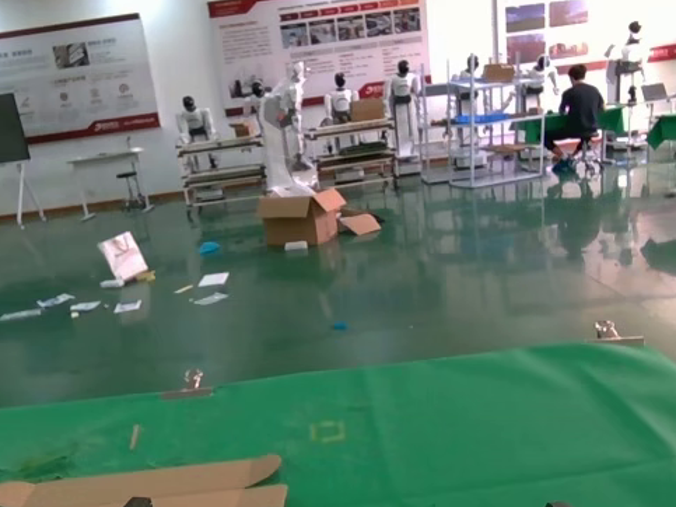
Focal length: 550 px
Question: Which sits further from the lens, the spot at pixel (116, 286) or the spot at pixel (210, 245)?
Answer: the spot at pixel (210, 245)

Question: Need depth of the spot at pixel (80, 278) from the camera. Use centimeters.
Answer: 428 cm

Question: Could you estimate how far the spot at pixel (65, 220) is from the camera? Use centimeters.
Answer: 691 cm

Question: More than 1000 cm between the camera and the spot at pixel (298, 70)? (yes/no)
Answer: no

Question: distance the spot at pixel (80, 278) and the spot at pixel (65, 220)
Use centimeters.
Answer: 306 cm

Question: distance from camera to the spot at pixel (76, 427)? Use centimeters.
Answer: 68 cm

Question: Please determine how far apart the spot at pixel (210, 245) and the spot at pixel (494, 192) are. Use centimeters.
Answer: 316 cm

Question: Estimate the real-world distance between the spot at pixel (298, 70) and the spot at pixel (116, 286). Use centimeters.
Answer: 301 cm

